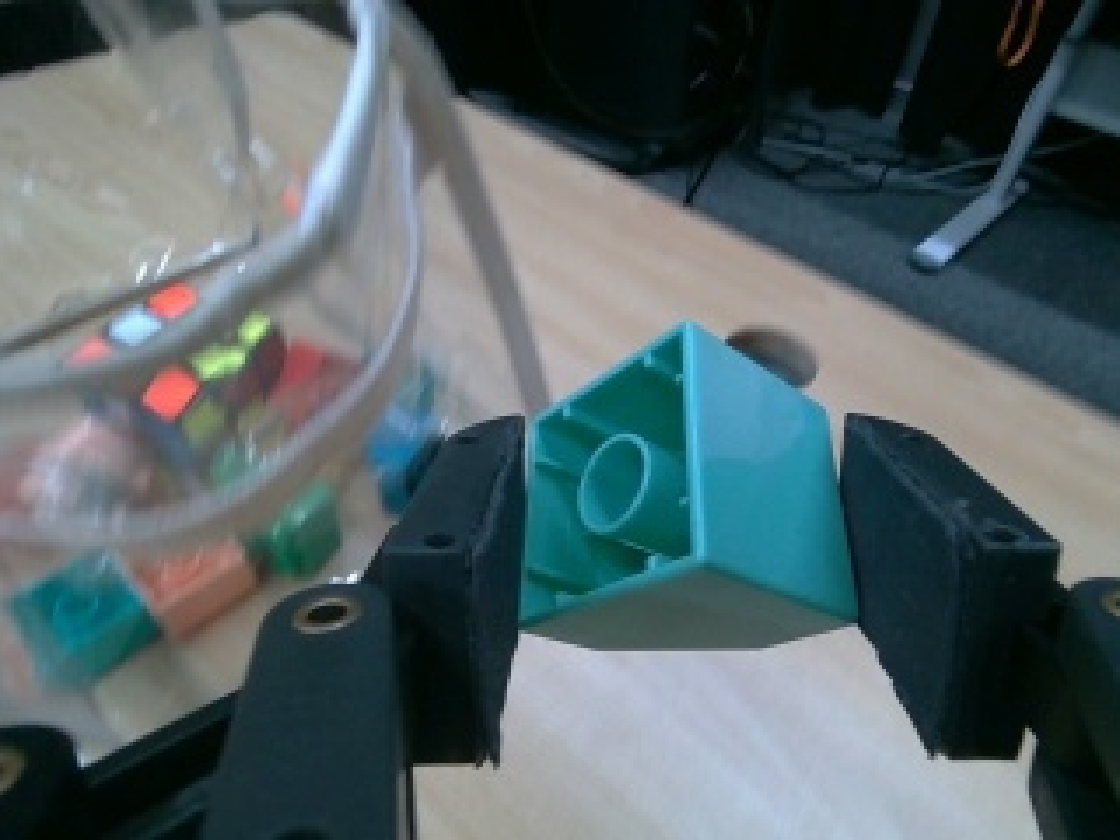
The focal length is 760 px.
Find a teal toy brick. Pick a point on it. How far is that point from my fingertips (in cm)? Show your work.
Where the fingertips would meet: pixel (678, 464), depth ≈ 11.2 cm
Teal toy brick: pixel (82, 610), depth ≈ 25.0 cm
Ahead = object depth − fingertip depth = 25.0 − 11.2 = 13.8 cm
Right of the fingertips ≈ -18.6 cm
Down from the fingertips ≈ 5.7 cm
Distance = √(ahead² + right² + down²) = √(13.8² + (-18.6)² + 5.7²) = 23.9 cm
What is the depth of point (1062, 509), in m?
0.343
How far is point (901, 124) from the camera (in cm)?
200.8
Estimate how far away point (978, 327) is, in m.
1.509
